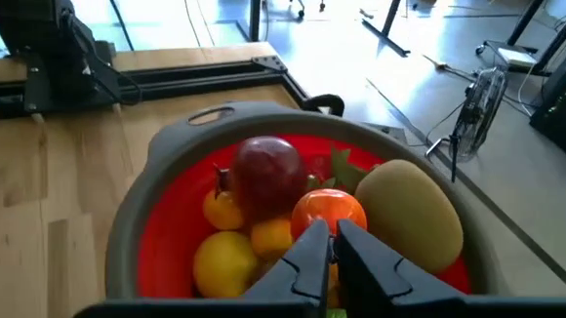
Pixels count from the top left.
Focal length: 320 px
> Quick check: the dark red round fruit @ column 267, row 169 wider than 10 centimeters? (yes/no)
No
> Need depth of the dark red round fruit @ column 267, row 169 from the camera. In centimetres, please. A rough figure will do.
About 17 centimeters from the camera.
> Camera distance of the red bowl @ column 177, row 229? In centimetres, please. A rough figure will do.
19 centimeters or so.
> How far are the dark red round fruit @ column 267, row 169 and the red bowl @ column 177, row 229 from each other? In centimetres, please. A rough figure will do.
They're about 7 centimeters apart.
